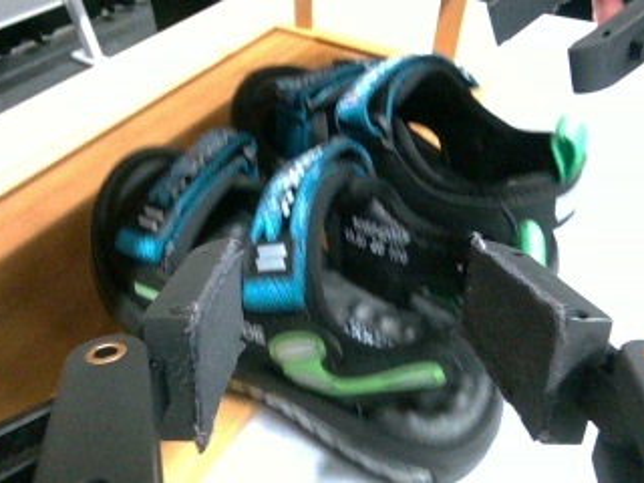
Which object, the sandal at x=333, y=333 or point x=399, y=250, has more distance to the camera?
Answer: point x=399, y=250
Estimate the distance that separates the sandal at x=333, y=333 and point x=498, y=143.
Answer: 4.2 in
What is the distance between the camera and point x=498, y=143?
Answer: 7.1 in
What distance is there between point x=71, y=288 and point x=250, y=81?
Answer: 5.7 in
Could you check if point x=210, y=371 is closer to the camera than 6 in?
Answer: yes
the depth at point x=71, y=288?
Answer: 8.8 in
